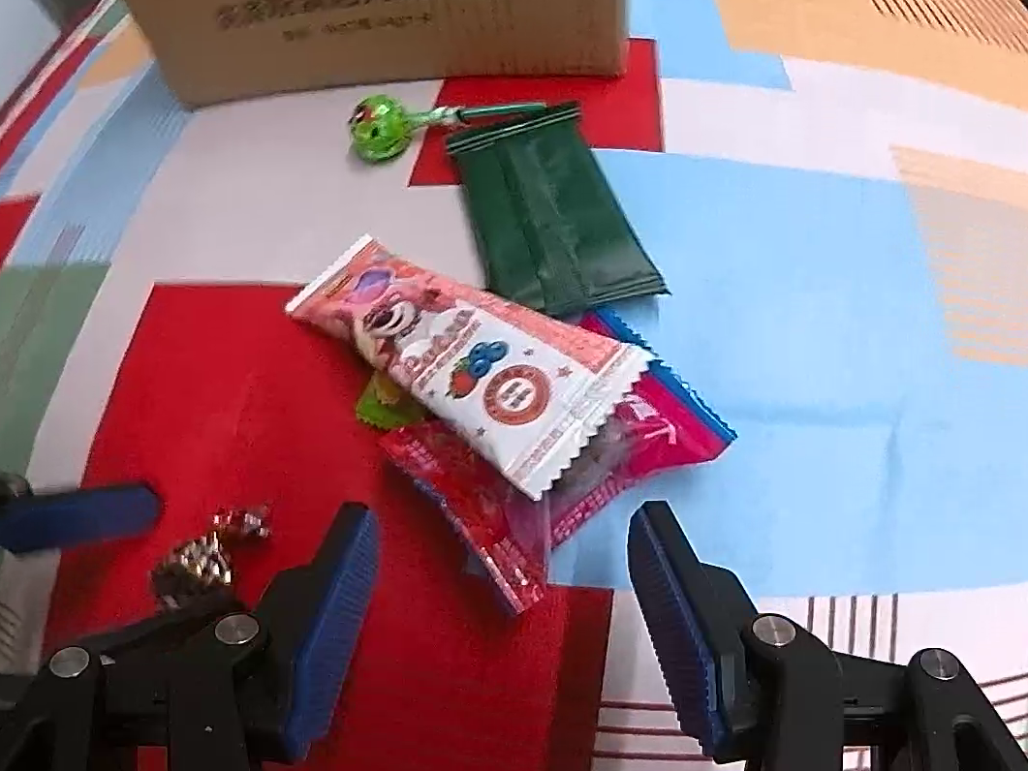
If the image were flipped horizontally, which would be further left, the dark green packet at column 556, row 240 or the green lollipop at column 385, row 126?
the dark green packet
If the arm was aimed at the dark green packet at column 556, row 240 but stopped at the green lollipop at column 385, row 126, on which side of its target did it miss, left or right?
left
